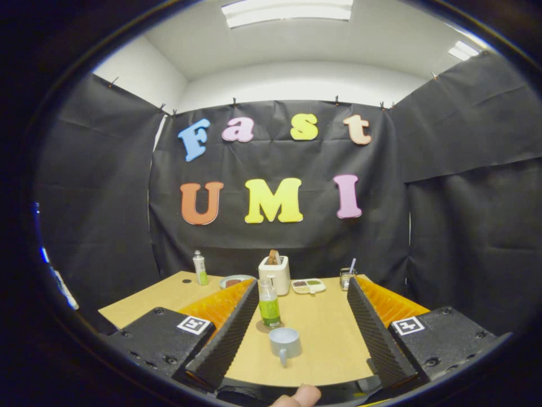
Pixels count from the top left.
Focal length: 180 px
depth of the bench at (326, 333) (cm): 38
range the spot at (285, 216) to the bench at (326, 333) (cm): 76
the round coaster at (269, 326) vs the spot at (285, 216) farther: spot at (285, 216)
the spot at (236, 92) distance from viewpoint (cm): 129
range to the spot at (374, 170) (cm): 102
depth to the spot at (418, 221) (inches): 33
